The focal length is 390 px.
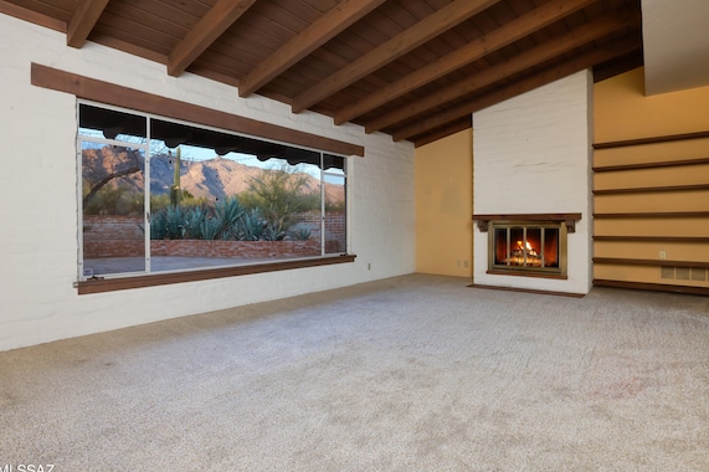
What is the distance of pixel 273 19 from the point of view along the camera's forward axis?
11.6 feet

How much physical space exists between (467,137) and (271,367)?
5.74 m

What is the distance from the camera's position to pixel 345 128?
20.1 feet

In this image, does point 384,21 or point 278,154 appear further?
point 278,154

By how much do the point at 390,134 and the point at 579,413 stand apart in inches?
226

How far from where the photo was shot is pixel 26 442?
5.71ft

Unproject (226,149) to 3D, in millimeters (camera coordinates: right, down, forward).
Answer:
(-1565, -1056, 4660)

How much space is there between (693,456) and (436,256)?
5784mm

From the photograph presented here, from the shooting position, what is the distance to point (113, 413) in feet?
6.64

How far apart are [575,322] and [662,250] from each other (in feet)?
8.93

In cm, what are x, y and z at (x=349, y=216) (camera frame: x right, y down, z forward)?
(-9, -32, 623)

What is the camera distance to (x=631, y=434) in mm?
1855

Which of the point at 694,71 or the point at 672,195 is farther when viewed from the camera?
the point at 672,195

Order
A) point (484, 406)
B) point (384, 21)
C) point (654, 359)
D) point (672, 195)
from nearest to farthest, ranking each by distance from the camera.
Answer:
point (484, 406) < point (654, 359) < point (384, 21) < point (672, 195)

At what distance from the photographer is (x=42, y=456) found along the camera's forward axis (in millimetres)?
1646

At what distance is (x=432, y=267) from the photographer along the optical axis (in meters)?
7.48

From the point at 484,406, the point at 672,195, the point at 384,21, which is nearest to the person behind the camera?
the point at 484,406

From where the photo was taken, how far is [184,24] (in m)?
3.42

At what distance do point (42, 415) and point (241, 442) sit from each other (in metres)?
1.13

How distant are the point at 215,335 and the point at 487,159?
4899 mm

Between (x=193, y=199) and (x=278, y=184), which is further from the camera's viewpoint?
(x=278, y=184)

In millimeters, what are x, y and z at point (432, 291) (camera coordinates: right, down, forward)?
(1120, 791, 5603)

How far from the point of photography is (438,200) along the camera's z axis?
7403 mm
